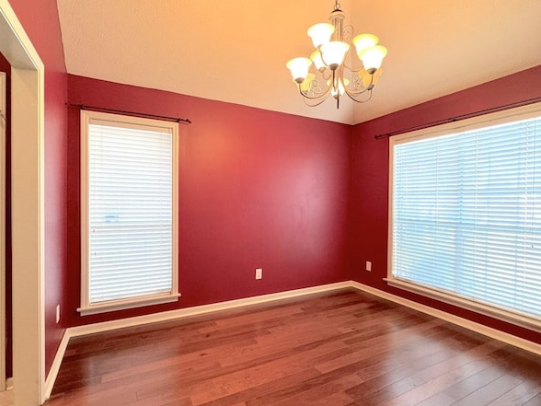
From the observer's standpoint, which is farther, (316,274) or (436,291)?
(316,274)

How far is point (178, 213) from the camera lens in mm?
3075

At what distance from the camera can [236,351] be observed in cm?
239

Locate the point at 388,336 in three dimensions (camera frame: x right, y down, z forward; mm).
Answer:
(1139, 1283, 2639)

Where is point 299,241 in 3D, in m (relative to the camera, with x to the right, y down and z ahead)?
(0.41, 0.54, 3.85)

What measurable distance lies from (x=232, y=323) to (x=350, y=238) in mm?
2225

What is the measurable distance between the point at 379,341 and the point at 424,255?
1.28m

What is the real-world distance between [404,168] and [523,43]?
158 cm

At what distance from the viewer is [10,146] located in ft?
5.99

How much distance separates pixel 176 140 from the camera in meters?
3.05

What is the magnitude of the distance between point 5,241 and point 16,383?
0.85 meters

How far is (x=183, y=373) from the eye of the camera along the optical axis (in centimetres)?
208

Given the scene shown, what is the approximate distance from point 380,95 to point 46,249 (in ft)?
12.1

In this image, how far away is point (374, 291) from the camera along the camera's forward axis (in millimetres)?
3885

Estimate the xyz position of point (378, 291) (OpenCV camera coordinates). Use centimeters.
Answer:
(150, 123, 382)

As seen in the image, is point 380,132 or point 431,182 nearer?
point 431,182

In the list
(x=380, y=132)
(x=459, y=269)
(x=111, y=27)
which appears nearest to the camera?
(x=111, y=27)

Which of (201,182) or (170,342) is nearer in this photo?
(170,342)

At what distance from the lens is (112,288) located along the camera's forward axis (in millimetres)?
2799

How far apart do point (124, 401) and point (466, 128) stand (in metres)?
3.71

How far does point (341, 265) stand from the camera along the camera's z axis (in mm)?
4195

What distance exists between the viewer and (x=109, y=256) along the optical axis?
2795 millimetres

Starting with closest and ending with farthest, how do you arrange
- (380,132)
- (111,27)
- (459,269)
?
1. (111,27)
2. (459,269)
3. (380,132)
